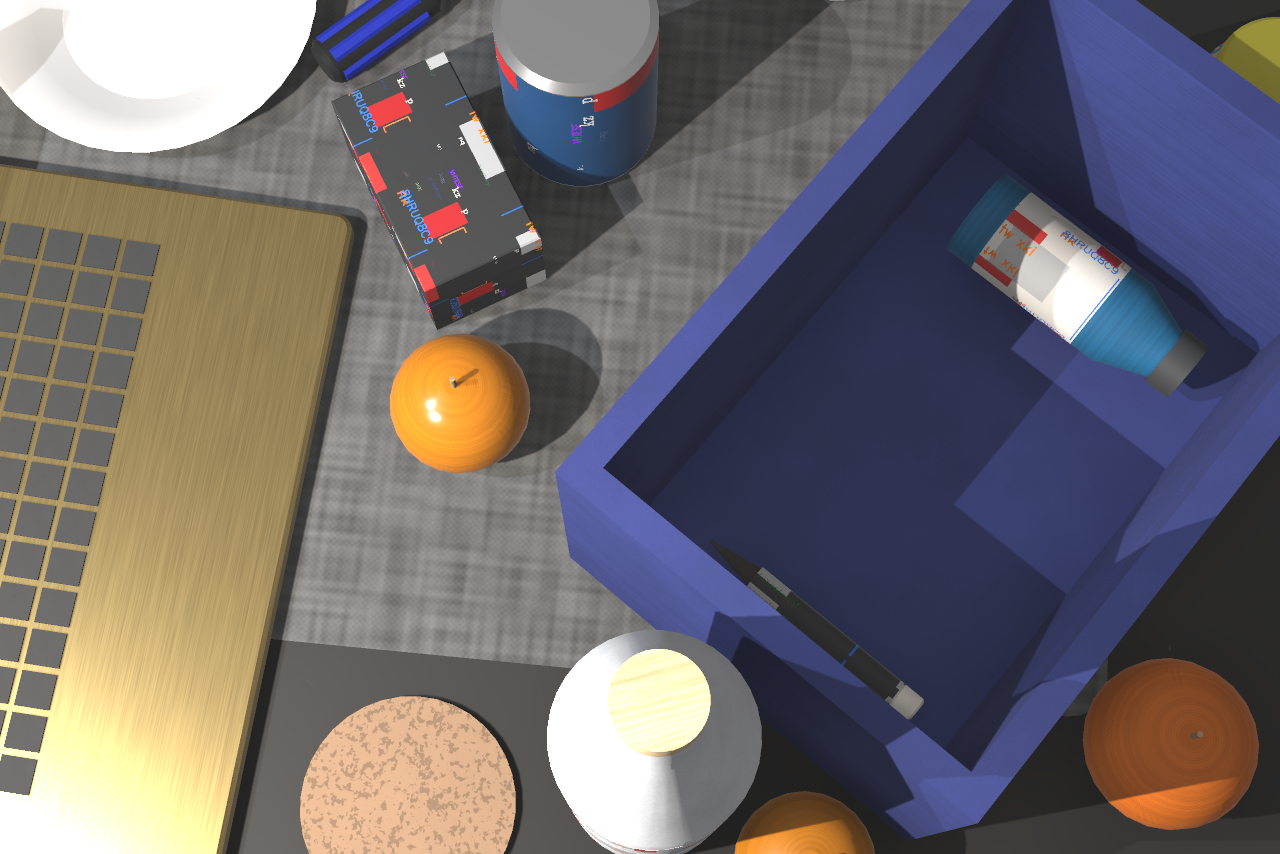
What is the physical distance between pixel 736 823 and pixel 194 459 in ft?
0.987

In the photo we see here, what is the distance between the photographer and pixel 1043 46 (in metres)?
0.781

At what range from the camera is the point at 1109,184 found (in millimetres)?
836

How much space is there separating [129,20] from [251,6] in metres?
0.061

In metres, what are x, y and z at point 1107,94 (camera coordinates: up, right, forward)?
(0.143, 0.201, 0.776)

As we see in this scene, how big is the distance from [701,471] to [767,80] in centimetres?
20.5

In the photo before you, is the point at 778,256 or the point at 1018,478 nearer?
the point at 778,256

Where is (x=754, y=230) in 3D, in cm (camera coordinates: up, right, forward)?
(9.6, 5.6, 88.5)

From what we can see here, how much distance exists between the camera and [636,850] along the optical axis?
68.1cm

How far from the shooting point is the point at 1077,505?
847mm

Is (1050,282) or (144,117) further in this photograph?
(144,117)

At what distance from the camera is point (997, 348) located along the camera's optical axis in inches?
34.14

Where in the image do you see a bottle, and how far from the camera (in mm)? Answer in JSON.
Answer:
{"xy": [1074, 285], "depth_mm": 830}

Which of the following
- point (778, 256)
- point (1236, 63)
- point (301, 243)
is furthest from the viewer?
point (301, 243)

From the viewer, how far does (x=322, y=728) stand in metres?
0.823

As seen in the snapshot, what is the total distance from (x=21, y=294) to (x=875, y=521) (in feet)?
1.376

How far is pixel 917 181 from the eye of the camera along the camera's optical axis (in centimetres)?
85.5

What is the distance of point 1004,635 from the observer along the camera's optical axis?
0.831 metres
